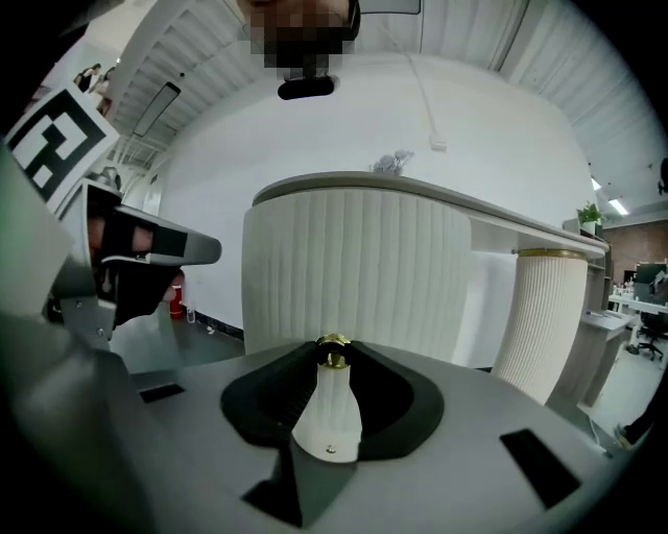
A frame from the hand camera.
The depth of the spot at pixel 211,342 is 90 cm.
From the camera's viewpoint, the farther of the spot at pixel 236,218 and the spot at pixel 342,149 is the spot at pixel 236,218.
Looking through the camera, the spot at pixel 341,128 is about 80 cm away.
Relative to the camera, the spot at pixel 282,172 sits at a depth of 89 cm.
